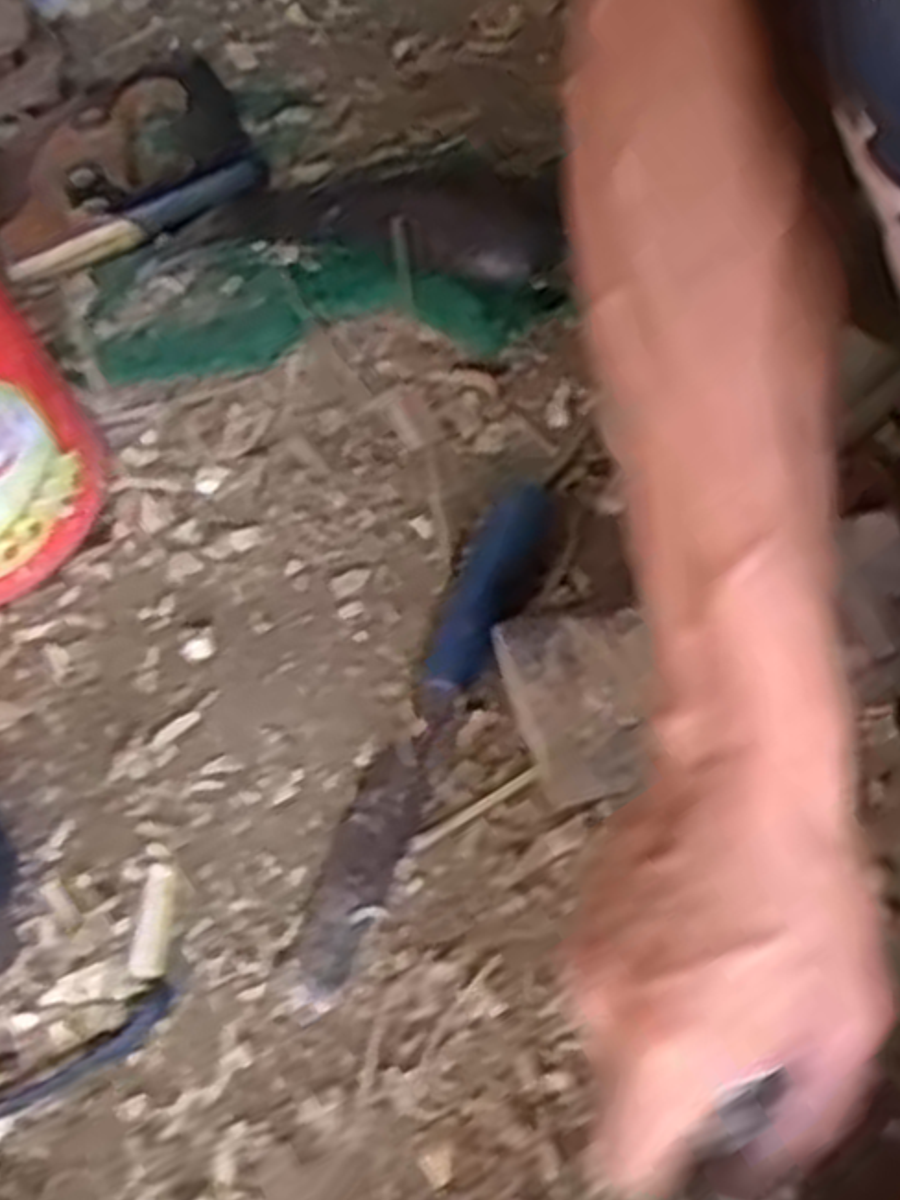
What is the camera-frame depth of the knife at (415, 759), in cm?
58.5
